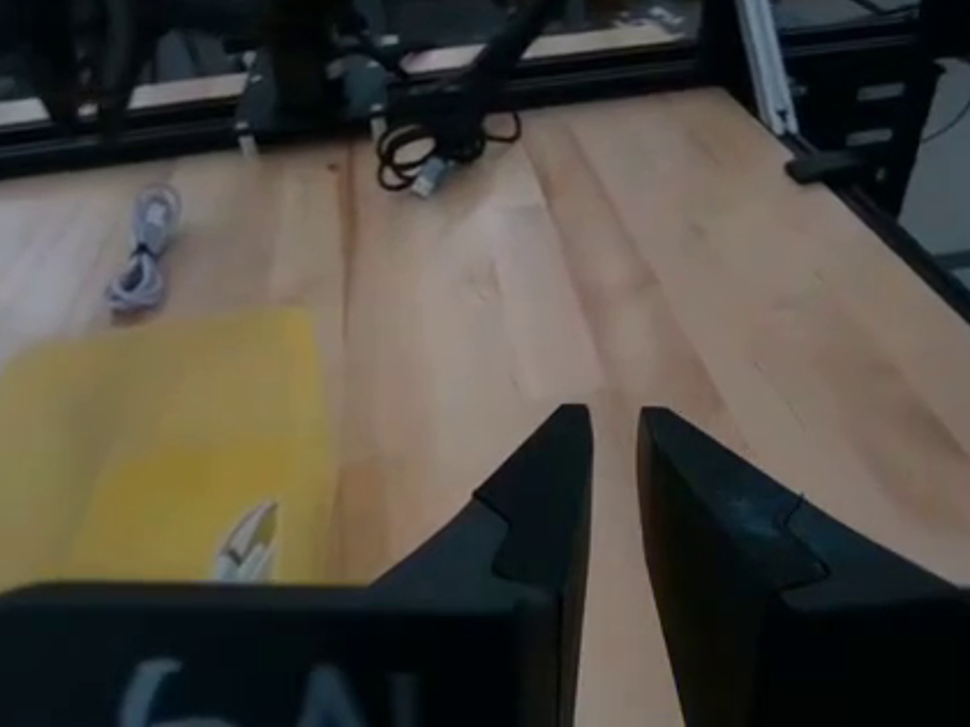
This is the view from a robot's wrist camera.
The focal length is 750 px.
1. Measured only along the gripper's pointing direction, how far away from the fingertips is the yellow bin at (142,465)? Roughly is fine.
Roughly 21 cm
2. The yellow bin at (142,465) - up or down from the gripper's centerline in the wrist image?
Down
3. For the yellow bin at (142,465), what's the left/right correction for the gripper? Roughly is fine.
21 cm left
